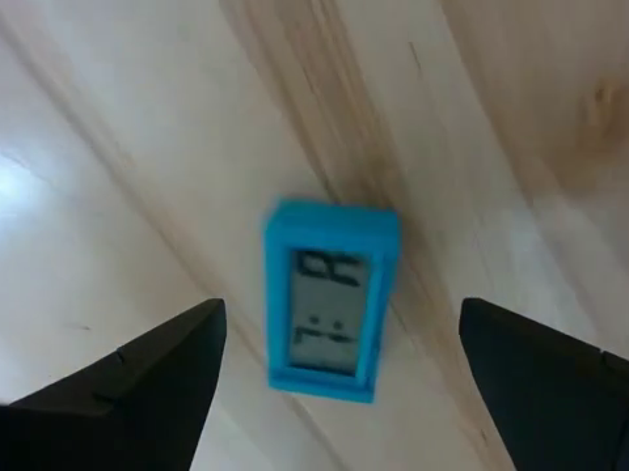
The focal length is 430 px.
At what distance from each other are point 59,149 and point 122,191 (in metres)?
0.02

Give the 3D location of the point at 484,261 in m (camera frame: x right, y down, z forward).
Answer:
(0.049, 0.007, 0.123)

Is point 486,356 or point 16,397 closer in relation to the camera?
point 486,356

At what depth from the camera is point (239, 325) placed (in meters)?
0.15

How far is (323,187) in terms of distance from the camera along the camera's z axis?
11.9cm

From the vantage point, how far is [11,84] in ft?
0.39

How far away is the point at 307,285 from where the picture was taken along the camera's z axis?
11.9 cm

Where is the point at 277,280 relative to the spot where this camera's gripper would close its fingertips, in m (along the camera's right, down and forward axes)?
(-0.018, -0.008, 0.007)

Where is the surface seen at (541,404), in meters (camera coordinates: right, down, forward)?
(0.041, 0.031, 0.076)

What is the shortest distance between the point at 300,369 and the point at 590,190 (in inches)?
3.76

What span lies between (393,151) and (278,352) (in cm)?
6.9

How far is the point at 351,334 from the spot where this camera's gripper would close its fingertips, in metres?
0.02

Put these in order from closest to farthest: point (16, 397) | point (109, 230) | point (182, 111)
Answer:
point (182, 111)
point (109, 230)
point (16, 397)

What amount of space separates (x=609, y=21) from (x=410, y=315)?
3.57 inches

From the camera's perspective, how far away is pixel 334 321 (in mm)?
124

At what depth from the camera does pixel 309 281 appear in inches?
4.64

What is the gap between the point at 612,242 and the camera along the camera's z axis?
0.11 metres

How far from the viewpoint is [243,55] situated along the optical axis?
105mm

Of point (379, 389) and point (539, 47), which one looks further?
point (379, 389)

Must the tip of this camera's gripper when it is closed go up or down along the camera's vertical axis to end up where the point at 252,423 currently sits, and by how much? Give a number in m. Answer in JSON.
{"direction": "down", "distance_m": 0.060}

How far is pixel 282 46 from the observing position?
102mm

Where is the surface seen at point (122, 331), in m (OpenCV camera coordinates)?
(-0.074, 0.037, 0.162)

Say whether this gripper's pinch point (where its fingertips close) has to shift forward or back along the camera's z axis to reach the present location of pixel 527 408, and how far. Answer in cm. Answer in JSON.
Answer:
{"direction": "back", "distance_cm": 3.0}

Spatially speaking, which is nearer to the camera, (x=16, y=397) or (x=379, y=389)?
(x=379, y=389)

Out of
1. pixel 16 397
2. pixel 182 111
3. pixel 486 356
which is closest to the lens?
pixel 486 356

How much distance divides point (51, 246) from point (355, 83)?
0.387ft
